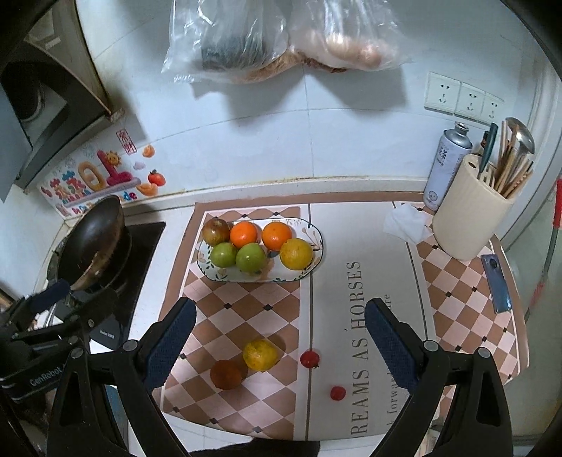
Could you estimate the x, y, z coordinates of the yellow lemon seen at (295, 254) relative to the camera? I'd like them in inches, and the axes are x right, y up, z backward.
Answer: [1.2, -1.1, -15.4]
